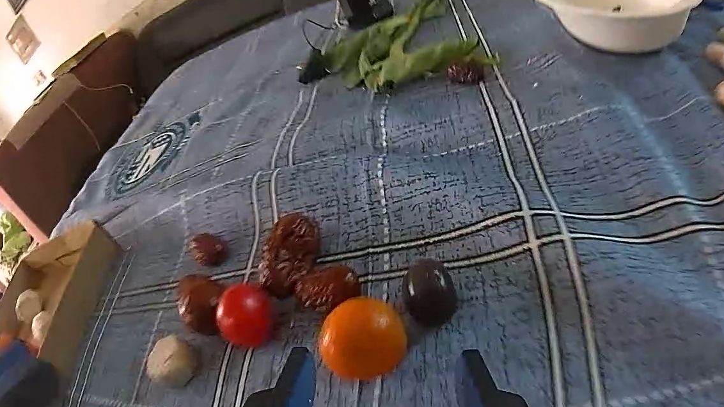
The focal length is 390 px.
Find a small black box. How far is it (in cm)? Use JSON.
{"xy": [366, 0], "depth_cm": 37.6}
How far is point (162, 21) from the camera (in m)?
1.235
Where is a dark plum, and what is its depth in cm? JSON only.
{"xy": [429, 291], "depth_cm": 15.1}
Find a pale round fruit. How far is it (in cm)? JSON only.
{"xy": [171, 358], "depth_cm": 17.8}
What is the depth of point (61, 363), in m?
0.215
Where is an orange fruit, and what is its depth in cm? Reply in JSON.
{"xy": [362, 337], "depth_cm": 13.8}
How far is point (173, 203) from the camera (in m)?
0.269
